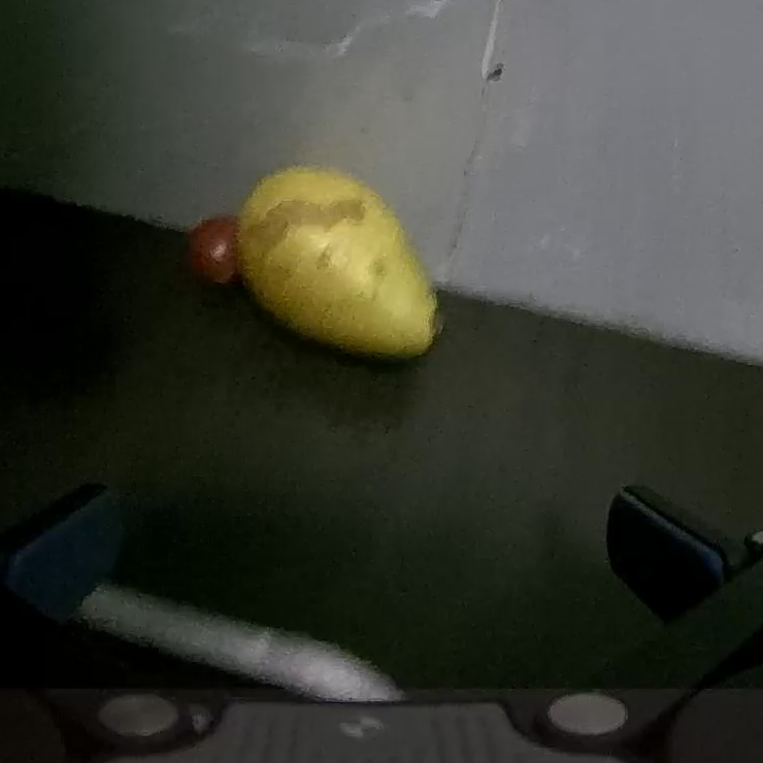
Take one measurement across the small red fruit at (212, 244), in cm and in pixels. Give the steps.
True size ≈ 2.2 cm
Edges: (212, 218), (214, 283)
Apparent size = √((214 - 212)² + (283 - 218)²) = 65 px
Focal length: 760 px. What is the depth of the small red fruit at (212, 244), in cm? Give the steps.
Distance from the camera = focal length × true size / apparent size = 760 × 2.2 / 65 = 25.7 cm
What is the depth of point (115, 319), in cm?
24.7
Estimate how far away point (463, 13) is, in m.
0.199
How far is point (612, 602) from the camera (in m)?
0.190
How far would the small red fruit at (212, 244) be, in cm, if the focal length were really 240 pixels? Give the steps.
Distance from the camera = focal length × true size / apparent size = 240 × 2.2 / 65 = 8.1 cm
